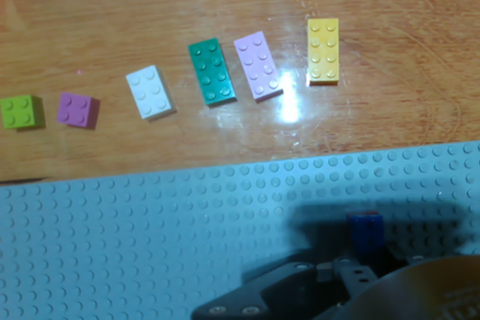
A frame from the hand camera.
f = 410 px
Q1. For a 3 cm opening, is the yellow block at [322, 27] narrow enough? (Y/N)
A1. Y

